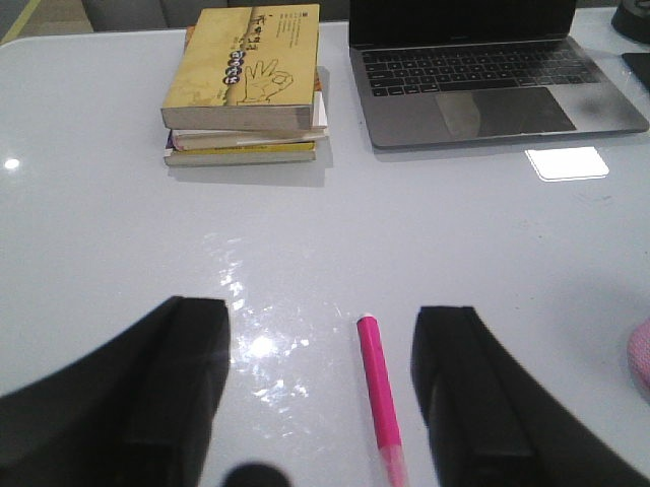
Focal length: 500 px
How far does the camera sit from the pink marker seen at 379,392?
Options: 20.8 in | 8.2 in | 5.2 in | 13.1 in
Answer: 13.1 in
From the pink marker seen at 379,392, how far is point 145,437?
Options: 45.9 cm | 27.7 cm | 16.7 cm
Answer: 27.7 cm
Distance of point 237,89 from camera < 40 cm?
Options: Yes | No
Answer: No
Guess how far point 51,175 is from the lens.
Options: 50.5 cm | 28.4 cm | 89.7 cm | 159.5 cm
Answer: 50.5 cm
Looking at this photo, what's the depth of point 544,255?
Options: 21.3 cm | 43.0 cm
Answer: 43.0 cm
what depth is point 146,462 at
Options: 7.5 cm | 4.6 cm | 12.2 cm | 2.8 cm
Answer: 7.5 cm
